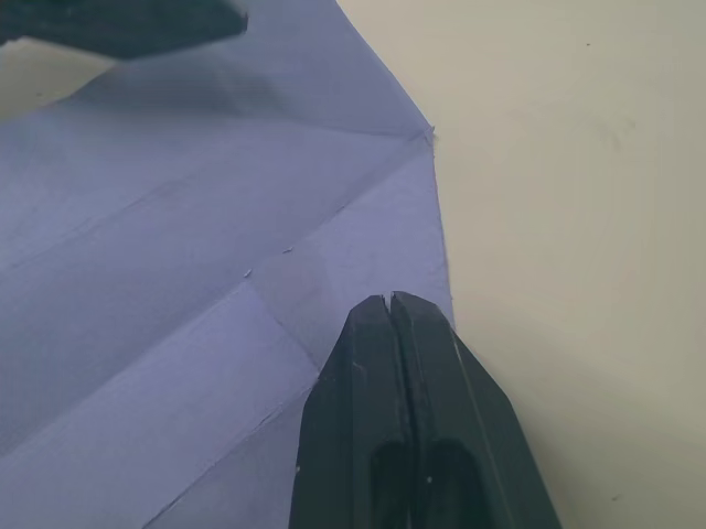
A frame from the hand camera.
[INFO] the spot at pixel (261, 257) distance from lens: 11 centimeters
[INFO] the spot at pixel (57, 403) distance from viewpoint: 9 centimeters
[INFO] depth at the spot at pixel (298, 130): 13 centimeters
